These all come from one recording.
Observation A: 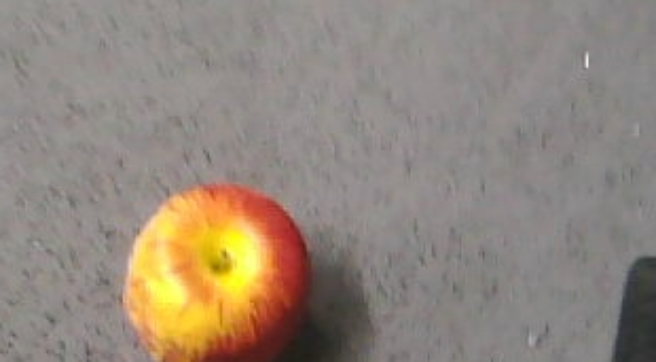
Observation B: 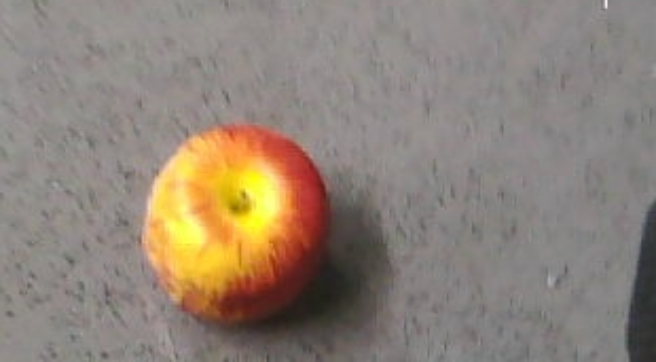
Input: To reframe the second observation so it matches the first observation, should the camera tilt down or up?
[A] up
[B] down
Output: [A]
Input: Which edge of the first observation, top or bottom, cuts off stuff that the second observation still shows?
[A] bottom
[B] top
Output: [A]
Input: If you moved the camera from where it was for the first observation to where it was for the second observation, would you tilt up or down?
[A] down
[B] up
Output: [A]
